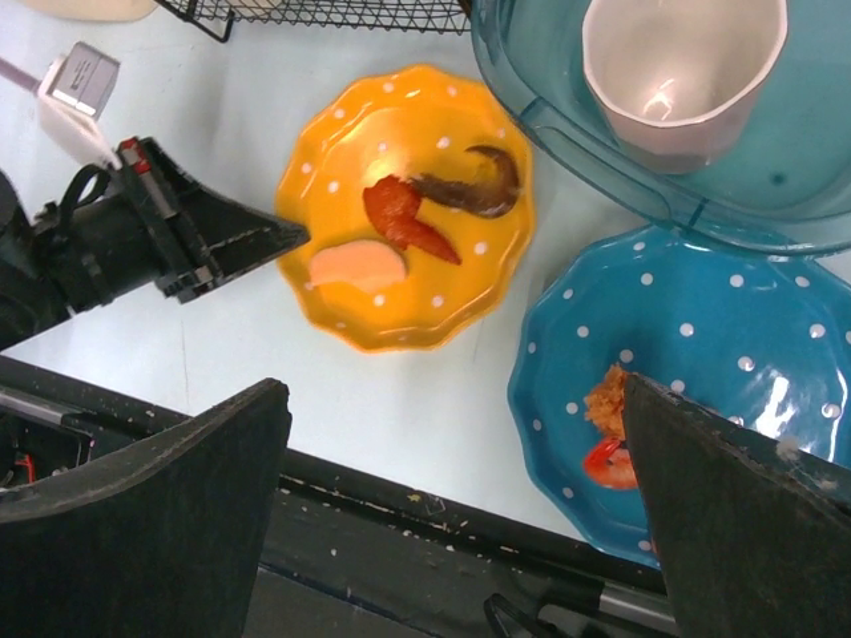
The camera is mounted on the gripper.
(1) Of two statements, 'the cup at (681,53) is left of the centre' and 'the cup at (681,53) is right of the centre', which is true, the second or the first?
A) the second
B) the first
Solution: A
(2) Panning which way, left or right, would be a mistake if you want the blue plate at (747,331) centred in the shot?
A) right
B) left
Solution: B
